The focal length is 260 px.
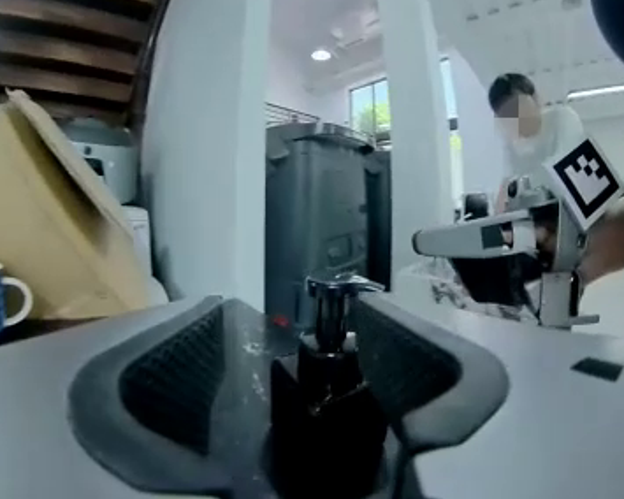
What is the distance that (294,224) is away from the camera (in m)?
0.962

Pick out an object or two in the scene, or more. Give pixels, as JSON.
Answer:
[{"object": "black pump bottle", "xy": [327, 404]}]

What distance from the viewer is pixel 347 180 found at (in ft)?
3.531

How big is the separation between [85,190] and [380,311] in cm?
37.0

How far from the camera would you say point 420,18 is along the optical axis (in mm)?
949

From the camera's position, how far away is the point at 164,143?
4.298ft

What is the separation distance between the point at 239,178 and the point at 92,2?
1675 mm

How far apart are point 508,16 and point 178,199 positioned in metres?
3.405

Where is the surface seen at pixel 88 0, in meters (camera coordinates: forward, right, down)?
(0.795, -1.363, -1.391)

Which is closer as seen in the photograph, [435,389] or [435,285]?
[435,389]

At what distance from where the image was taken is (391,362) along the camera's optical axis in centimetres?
10.3

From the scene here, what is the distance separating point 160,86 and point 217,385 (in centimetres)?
207.7

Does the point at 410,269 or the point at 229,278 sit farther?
the point at 410,269

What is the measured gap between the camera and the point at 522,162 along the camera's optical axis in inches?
35.37

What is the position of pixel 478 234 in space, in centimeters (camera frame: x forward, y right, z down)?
(20.9, 14.0, -0.6)

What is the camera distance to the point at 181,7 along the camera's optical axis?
43.63 inches

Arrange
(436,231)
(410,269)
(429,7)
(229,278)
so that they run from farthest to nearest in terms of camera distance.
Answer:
1. (429,7)
2. (410,269)
3. (229,278)
4. (436,231)

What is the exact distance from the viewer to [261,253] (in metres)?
0.777
